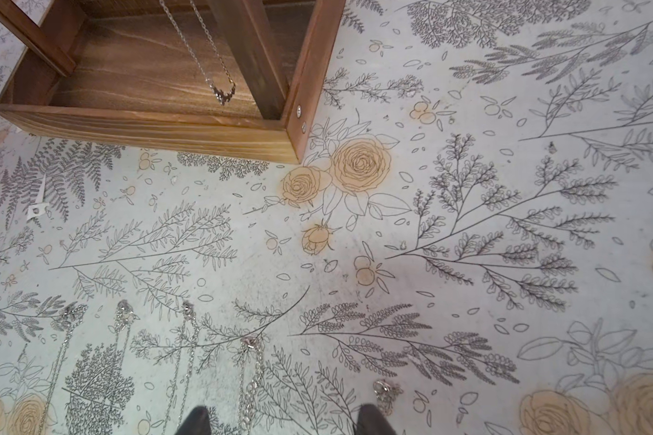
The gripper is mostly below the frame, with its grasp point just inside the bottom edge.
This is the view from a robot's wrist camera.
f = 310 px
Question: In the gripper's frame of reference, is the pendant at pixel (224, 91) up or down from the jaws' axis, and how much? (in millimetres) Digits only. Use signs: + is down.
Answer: -81

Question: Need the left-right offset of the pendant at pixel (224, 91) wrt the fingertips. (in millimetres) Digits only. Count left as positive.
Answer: 49

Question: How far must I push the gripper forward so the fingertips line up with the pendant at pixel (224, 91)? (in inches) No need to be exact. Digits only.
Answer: 9

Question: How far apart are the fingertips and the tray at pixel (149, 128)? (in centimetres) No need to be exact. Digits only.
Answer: 21

